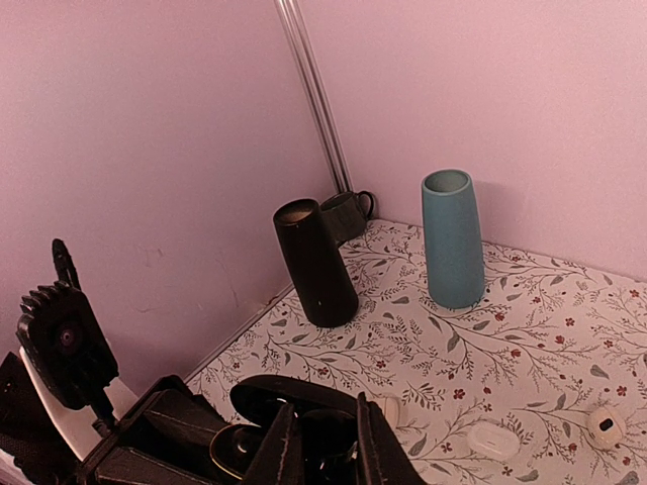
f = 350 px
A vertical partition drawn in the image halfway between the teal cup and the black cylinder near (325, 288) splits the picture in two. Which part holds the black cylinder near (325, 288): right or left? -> left
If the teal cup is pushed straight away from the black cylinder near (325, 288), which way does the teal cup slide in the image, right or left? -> right
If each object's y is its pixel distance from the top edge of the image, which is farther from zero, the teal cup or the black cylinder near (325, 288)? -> the black cylinder
